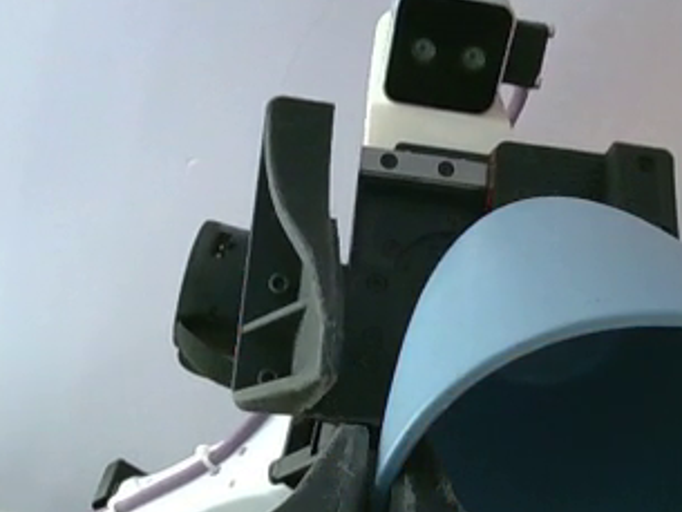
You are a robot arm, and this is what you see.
> how far away is the spot at (43, 103) from the camera in this shot
A. 801 millimeters
B. 562 millimeters
C. 1143 millimeters
A.
> Which of the spot at (591, 454) and the spot at (130, 197) is at the greater distance from the camera?
A. the spot at (130, 197)
B. the spot at (591, 454)
A.
> Could you estimate how far the spot at (571, 133) is from the camera?
A. 1574 millimeters
B. 788 millimeters
B.
